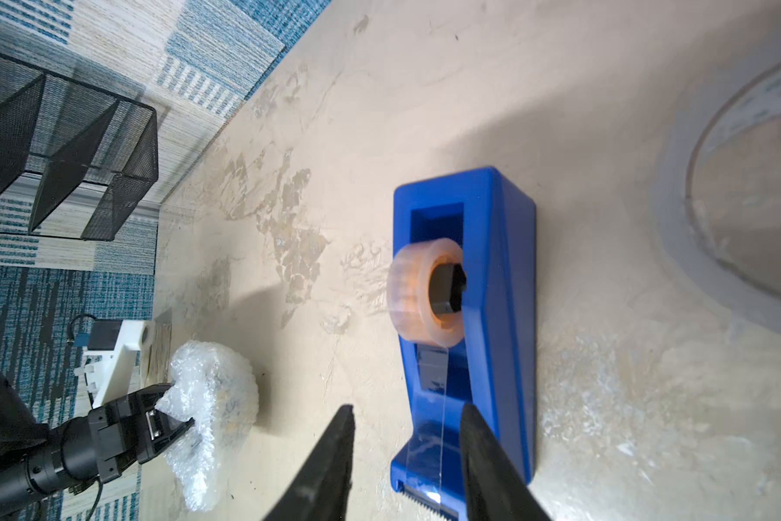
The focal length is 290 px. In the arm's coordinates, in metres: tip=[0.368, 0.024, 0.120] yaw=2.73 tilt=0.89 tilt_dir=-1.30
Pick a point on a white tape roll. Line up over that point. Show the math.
White tape roll: pixel (668, 202)
Going straight down, the gripper lands at: (474, 395)
Gap right in the picture ≈ 0.080 m
Gap up in the picture ≈ 0.084 m
Picture right, in the arm's axes = (cos(yaw), sin(yaw)) = (cos(2.73), sin(2.73)) = (-0.916, 0.400)
Picture up, in the arm's axes = (-sin(yaw), cos(yaw)) = (-0.400, -0.916)
Move = gap right × picture right + gap up × picture up = 0.080 × (-0.916, 0.400) + 0.084 × (-0.400, -0.916) = (-0.107, -0.045) m
Target = tip + move = (0.368, 0.024) + (-0.107, -0.045) = (0.261, -0.021) m
Distance to move = √((-0.107)² + (-0.045)²) = 0.116 m
Lined up already (within 0.02 m)? 0.116 ≥ 0.02, so no
